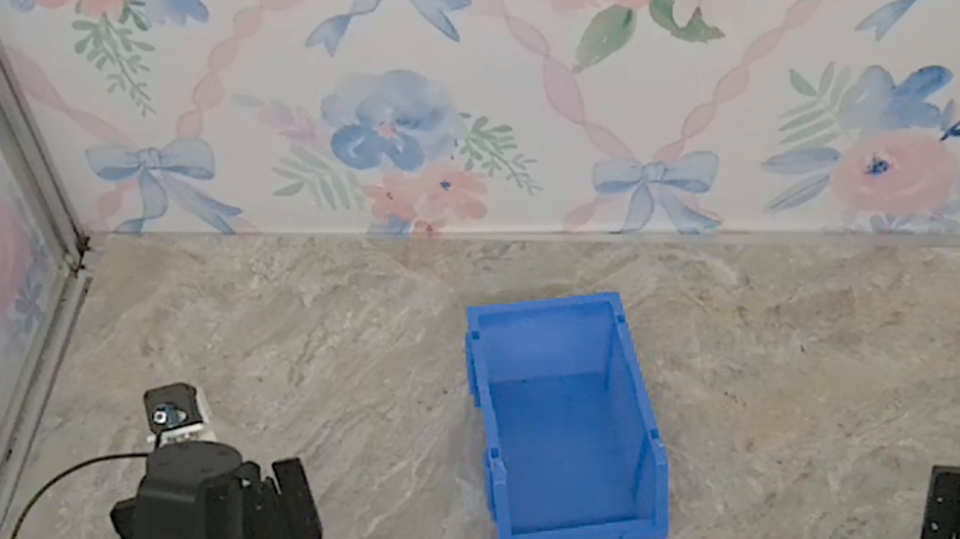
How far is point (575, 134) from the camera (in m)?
1.15
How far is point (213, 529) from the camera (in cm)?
63.2
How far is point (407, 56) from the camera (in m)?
1.07
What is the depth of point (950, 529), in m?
0.72
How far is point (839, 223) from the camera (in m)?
1.26
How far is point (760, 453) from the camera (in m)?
1.05
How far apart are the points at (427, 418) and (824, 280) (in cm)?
47.9
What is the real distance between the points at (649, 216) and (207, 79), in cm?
51.5
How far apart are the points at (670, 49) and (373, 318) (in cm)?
42.3
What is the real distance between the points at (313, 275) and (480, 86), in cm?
28.7
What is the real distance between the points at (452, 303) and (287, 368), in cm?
19.4
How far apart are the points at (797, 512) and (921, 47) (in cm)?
48.6
